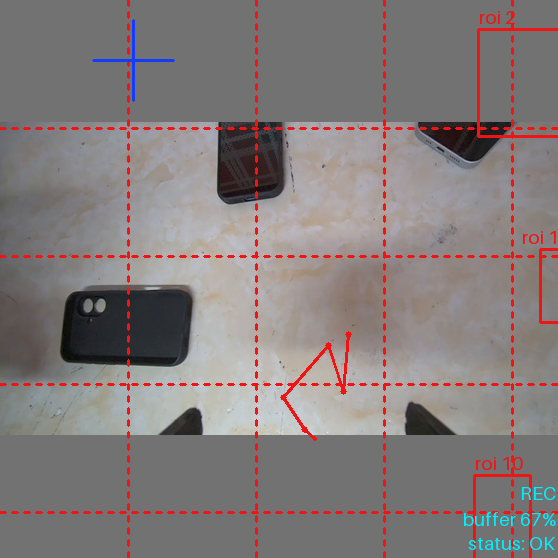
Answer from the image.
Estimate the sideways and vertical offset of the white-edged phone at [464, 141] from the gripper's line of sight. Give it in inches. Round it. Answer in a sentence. To aim the arm at the white-edged phone at [464, 141], jog it 6 inches to the right and 5 inches up.
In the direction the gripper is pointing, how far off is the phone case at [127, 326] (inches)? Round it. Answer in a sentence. The gripper's remaining advance to be level with the phone case at [127, 326] is 5 inches.
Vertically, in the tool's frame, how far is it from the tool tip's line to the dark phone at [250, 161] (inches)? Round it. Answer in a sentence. To line the gripper up with the dark phone at [250, 161] in its own frame, it must move 5 inches up.
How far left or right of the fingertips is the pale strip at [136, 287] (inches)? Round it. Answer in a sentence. The left/right displacement of the pale strip at [136, 287] relative to the tool tip is 7 inches to the left.
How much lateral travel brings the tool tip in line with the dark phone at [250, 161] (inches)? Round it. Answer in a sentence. In the left-right direction, the dark phone at [250, 161] is displaced from the claw by 2 inches to the left.
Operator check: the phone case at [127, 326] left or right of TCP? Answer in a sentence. In this image, the phone case at [127, 326] sits on the gripper's left.
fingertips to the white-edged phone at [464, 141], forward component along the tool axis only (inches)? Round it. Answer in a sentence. In the gripper's forward direction, the gap from the tips to the white-edged phone at [464, 141] measures 7 inches.
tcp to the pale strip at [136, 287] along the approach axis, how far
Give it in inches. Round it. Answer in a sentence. The forward offset of the pale strip at [136, 287] from the gripper's fingertips along the gripper's axis is 6 inches.
